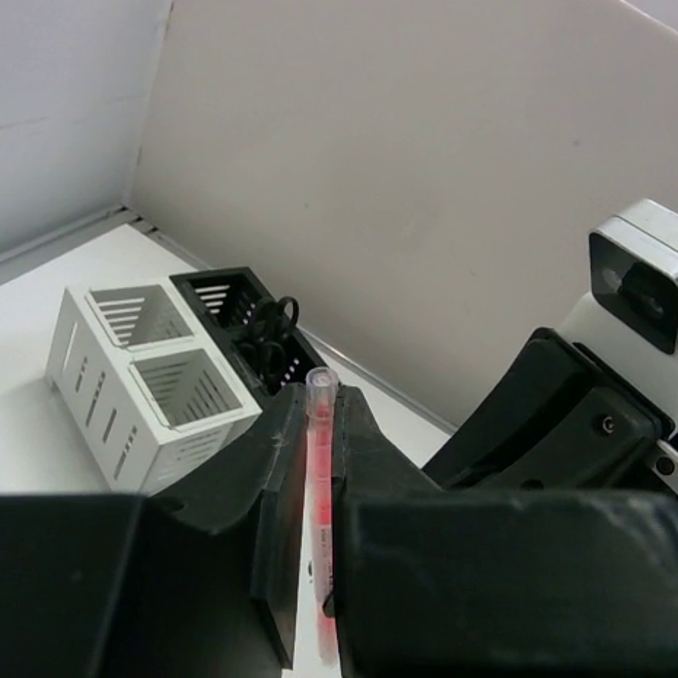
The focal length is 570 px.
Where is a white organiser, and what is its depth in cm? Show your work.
Location: (171, 397)
Edges: (75, 417), (202, 329)
Size in the image = √((202 - 75)² + (417 - 329)²) = 155 px
Physical size ≈ 14.5 cm
Distance from the camera = focal length · physical size / size in the image = 570 · 14.5 / 155 = 53.3 cm
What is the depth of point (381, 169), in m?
0.756
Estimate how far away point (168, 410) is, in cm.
58.5
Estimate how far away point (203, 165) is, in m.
0.837
